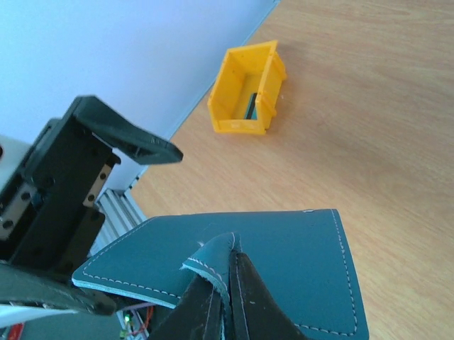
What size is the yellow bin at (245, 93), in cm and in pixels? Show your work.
True size ≈ 18.3 cm
Edge pixels: (235, 132), (260, 44)
Apparent size = √((260 − 235)² + (132 − 44)²) = 91 px
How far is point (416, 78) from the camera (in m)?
0.447
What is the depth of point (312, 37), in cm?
59.5
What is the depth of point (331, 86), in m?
0.523
